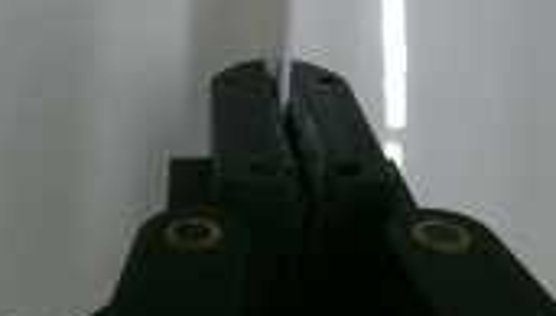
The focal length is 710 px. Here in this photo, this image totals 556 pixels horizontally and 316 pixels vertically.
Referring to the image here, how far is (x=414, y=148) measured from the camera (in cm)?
20.6

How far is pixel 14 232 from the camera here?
196mm

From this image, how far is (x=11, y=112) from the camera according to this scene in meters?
0.192

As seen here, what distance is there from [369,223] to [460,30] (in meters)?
0.134

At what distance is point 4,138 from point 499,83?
14.2 centimetres

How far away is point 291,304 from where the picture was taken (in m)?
0.089

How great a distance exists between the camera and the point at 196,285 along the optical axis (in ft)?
0.229

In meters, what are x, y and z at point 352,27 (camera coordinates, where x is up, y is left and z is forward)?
(0.037, -0.021, 0.201)

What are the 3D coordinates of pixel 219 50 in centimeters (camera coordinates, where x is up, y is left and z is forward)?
(3.1, 1.7, 19.9)

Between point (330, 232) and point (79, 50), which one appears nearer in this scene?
point (330, 232)

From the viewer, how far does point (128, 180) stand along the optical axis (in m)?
0.199

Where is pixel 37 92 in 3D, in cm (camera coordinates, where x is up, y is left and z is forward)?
(1.8, 6.8, 19.3)

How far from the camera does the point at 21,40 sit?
0.191m

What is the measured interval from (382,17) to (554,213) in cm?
7.5

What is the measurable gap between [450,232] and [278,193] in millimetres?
20

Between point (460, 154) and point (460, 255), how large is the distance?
0.136 meters

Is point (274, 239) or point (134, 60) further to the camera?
point (134, 60)

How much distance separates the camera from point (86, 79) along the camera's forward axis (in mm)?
194

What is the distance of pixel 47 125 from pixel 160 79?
0.034 metres

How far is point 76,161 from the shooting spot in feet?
0.644
